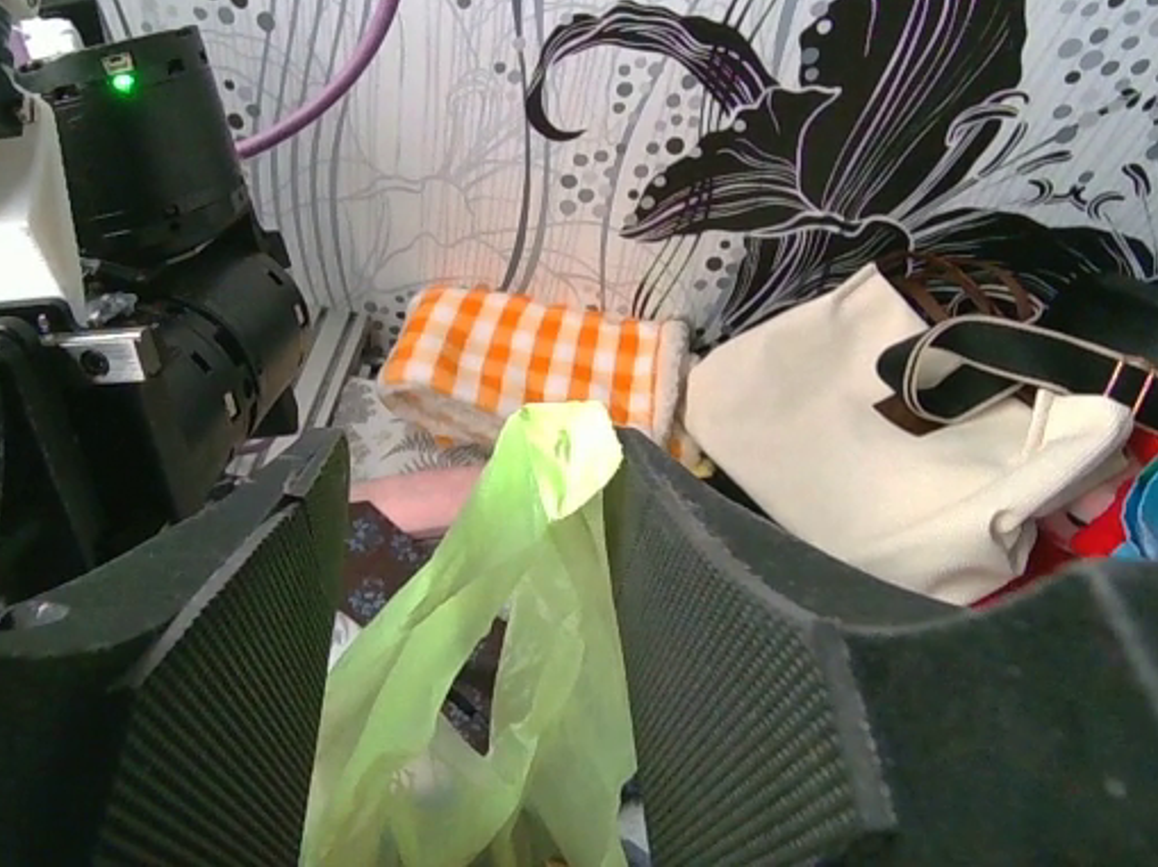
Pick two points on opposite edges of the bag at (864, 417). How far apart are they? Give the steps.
True span ~ 27.7 cm
Edges: (730, 342), (1039, 515)
Span in the image = sqrt((1039 - 730)**2 + (515 - 342)**2) = 354 px
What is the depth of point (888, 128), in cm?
67.2
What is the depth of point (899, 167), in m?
0.69
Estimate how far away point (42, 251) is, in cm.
16.9
